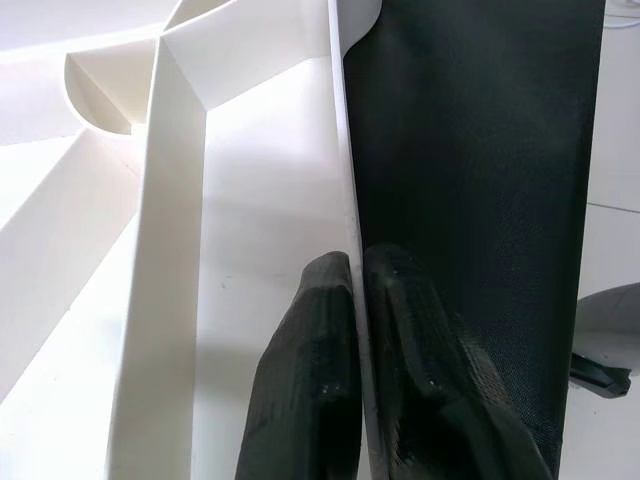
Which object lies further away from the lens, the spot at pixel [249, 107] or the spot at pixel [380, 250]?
spot at pixel [249, 107]
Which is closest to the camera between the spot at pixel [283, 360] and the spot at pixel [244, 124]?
spot at pixel [283, 360]
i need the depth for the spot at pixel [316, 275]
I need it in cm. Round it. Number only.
9
